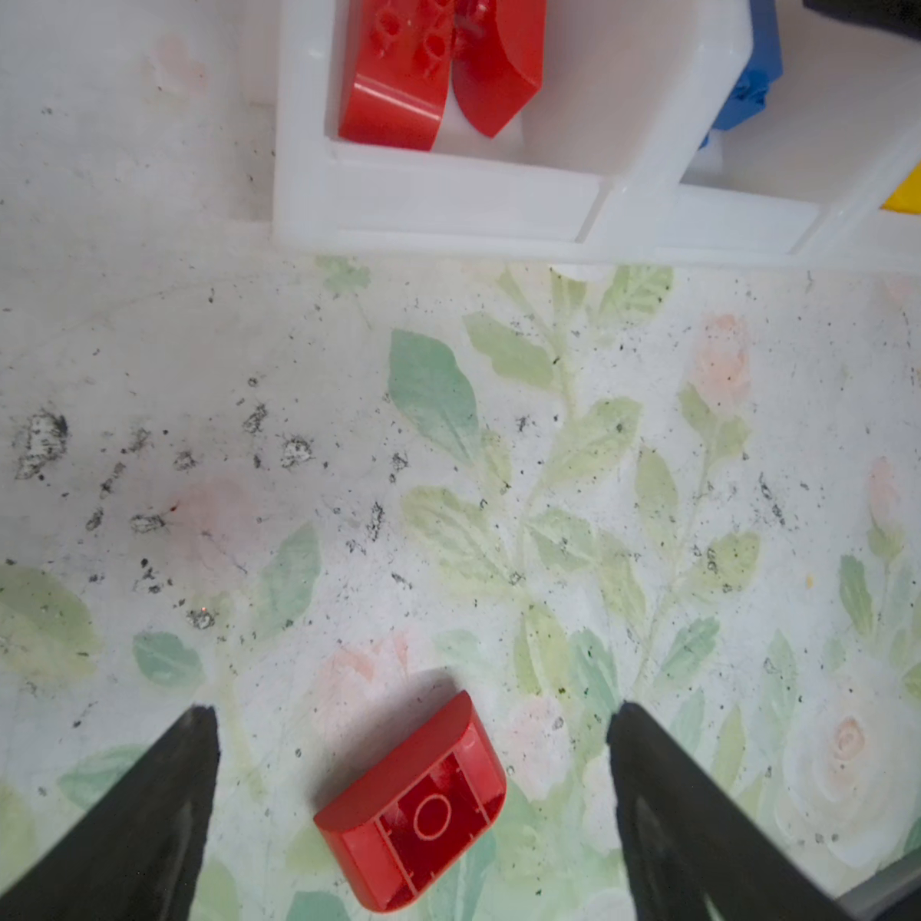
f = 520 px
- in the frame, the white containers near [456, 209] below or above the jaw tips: above
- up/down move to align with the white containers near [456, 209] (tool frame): 78 mm up
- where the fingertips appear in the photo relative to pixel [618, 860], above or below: above
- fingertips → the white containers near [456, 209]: 128 mm
